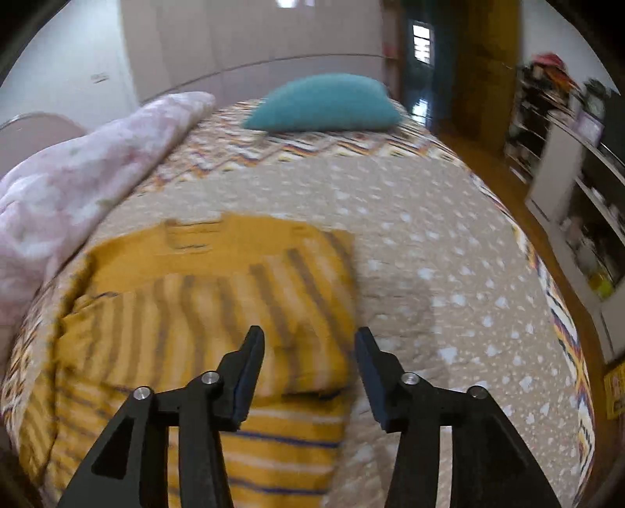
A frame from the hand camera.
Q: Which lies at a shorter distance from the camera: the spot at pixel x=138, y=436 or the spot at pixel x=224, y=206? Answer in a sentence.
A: Of the spot at pixel x=224, y=206 and the spot at pixel x=138, y=436, the one nearer the lens is the spot at pixel x=138, y=436.
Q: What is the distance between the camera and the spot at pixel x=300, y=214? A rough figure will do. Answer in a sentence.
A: Measured from the camera, the spot at pixel x=300, y=214 is 13 inches away.
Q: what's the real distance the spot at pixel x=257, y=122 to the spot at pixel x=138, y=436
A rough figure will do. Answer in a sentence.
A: The direct distance between the spot at pixel x=257, y=122 and the spot at pixel x=138, y=436 works out to 26 inches.
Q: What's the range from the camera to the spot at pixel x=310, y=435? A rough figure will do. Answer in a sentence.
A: The range from the camera to the spot at pixel x=310, y=435 is 6 inches.
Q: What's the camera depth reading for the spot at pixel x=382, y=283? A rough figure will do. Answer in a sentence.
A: Relative to the camera, the spot at pixel x=382, y=283 sits at a depth of 9 inches.
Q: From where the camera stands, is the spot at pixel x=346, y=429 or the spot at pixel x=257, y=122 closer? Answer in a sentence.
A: Of the spot at pixel x=257, y=122 and the spot at pixel x=346, y=429, the one nearer the lens is the spot at pixel x=346, y=429.
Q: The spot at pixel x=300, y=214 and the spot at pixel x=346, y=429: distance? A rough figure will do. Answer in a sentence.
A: The spot at pixel x=300, y=214 and the spot at pixel x=346, y=429 are 11 inches apart.
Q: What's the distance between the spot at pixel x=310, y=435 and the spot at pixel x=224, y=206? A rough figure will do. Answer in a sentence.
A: The spot at pixel x=224, y=206 lies at a distance from the spot at pixel x=310, y=435 of about 14 inches.
